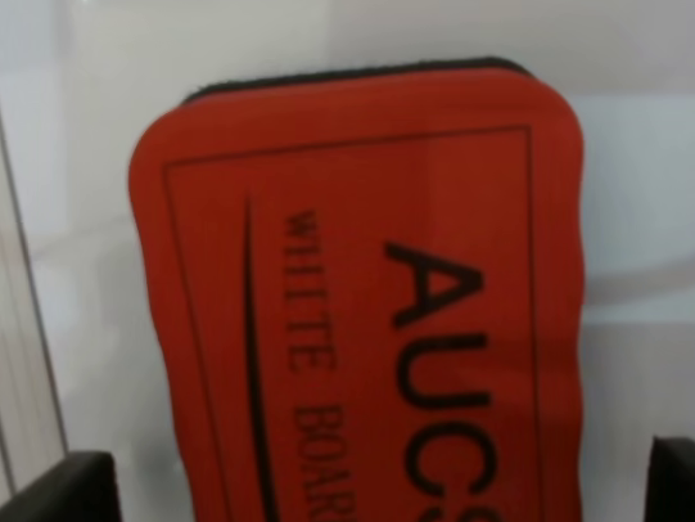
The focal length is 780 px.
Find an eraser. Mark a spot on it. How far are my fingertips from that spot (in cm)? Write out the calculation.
Where the fingertips would meet: pixel (376, 481), depth ≈ 12.0 cm
Eraser: pixel (357, 324), depth ≈ 10.6 cm
Ahead = object depth − fingertip depth = 10.6 − 12.0 = -1.4 cm
Right of the fingertips ≈ -0.3 cm
Down from the fingertips ≈ -2.5 cm
Distance = √(ahead² + right² + down²) = √((-1.4)² + (-0.3)² + (-2.5)²) = 2.9 cm
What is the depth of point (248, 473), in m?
0.114
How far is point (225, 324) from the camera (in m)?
0.106
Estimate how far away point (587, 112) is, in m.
0.116
